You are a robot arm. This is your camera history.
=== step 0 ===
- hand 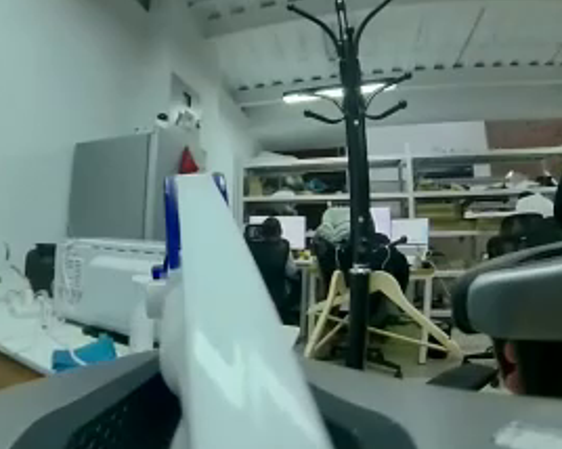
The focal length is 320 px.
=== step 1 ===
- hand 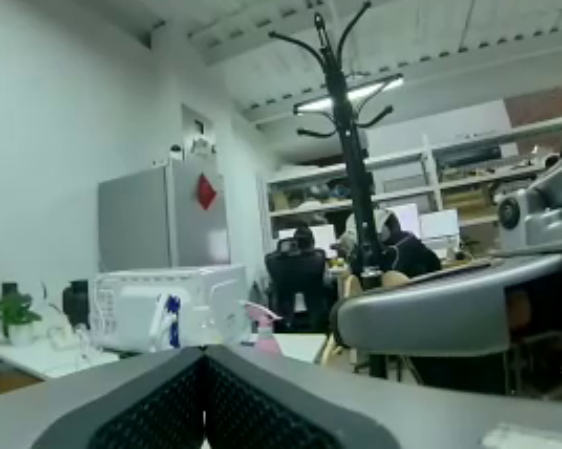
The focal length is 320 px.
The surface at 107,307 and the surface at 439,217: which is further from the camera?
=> surface at 439,217
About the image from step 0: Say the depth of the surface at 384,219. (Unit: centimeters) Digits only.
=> 279.7
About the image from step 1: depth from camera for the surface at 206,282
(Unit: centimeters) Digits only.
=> 81.9
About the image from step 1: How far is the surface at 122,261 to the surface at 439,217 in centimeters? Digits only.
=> 248.5
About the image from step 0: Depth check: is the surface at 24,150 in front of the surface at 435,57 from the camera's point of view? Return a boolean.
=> True
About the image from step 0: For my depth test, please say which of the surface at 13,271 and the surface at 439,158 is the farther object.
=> surface at 439,158
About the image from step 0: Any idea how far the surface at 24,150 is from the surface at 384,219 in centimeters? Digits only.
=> 265.4
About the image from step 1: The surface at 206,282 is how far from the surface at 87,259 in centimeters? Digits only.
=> 93.3
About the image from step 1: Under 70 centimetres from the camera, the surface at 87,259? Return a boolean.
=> False
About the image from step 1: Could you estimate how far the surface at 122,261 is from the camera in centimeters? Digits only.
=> 140.2
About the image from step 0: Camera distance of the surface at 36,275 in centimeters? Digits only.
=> 87.9
